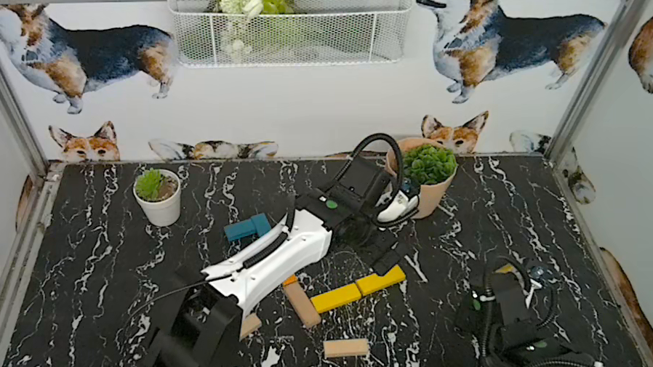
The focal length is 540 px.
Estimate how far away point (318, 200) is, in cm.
72.9
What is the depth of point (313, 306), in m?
0.988
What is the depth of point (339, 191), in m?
0.769
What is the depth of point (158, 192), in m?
1.069
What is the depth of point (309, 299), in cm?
100.0
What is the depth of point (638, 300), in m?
1.025
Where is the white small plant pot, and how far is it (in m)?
(158, 193), 1.067 m
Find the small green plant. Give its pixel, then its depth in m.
(149, 182), 1.053 m
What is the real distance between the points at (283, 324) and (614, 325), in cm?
59.7
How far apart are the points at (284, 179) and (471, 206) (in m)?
0.405
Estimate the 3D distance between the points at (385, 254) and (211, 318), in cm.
38.6
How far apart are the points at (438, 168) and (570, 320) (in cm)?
36.3
